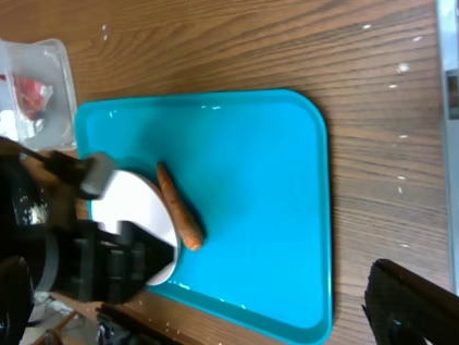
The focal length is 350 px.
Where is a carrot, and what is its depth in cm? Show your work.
Pixel: (183, 219)
Edge pixels: (158, 175), (198, 248)
Size in the image = √((198 - 158)² + (248 - 175)²) = 83 px
True size ≈ 11.2 cm
Distance from the camera = focal length × true size / size in the image = 350 × 11.2 / 83 = 47.2 cm
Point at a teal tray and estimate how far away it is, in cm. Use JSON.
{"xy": [238, 142], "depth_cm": 41.8}
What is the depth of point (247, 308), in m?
0.465
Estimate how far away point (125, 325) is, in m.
0.620
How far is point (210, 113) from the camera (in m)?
0.434
